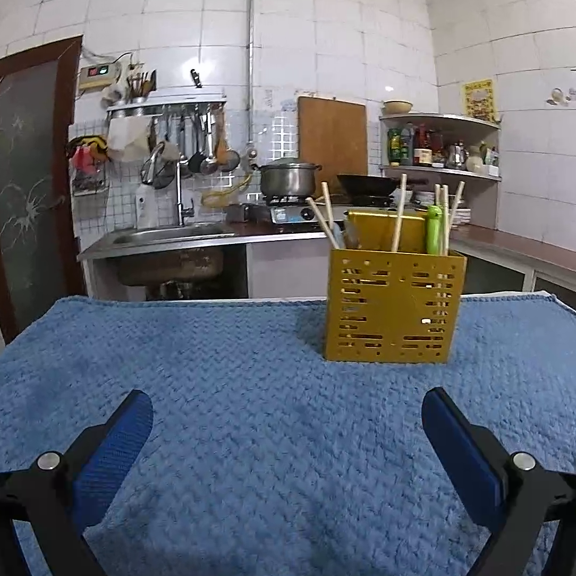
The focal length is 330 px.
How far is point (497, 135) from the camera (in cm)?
147.2
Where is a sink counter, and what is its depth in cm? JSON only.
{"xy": [162, 245], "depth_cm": 105.0}
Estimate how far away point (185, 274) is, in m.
1.206
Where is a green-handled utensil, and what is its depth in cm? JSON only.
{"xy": [433, 230], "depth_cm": 37.4}
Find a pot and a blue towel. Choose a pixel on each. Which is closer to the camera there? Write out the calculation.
Pot: at (287, 177), depth ≈ 131.5 cm
Blue towel: at (264, 440), depth ≈ 25.3 cm
Compare the depths: 25.3 < 131.5
Closer to the camera: blue towel
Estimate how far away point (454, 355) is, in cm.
37.5
